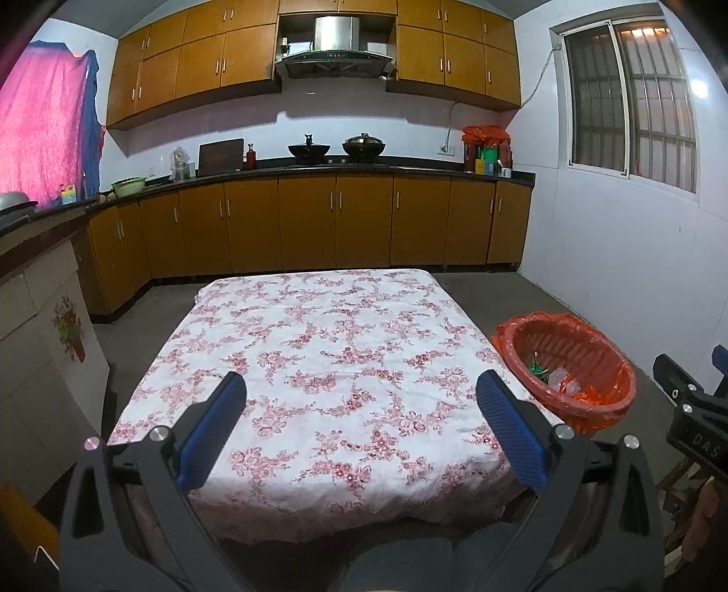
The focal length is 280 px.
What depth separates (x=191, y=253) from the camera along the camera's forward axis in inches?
68.99

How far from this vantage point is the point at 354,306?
53.9cm

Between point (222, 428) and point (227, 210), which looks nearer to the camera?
point (222, 428)

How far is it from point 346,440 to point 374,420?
0.136ft

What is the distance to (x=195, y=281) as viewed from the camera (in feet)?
6.166

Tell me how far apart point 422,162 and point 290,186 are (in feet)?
3.947

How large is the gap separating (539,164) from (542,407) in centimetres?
217.1

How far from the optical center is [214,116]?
178.3 cm

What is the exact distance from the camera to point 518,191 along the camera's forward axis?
1.839 metres

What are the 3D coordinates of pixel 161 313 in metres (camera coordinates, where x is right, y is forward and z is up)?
(-1.280, 1.451, -0.104)

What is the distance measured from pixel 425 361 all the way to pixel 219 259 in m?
1.840

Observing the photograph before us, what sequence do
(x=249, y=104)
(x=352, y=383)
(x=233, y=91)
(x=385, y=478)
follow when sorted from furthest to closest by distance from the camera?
1. (x=249, y=104)
2. (x=233, y=91)
3. (x=352, y=383)
4. (x=385, y=478)

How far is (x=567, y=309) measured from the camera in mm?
1559

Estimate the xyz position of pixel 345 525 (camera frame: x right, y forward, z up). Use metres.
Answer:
(-0.018, 0.216, -0.234)

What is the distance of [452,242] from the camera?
197.9cm

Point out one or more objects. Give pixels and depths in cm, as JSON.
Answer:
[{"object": "floral-cloth table", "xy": [328, 345], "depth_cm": 42.3}]

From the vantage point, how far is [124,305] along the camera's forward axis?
151.9cm

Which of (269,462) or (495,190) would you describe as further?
(495,190)
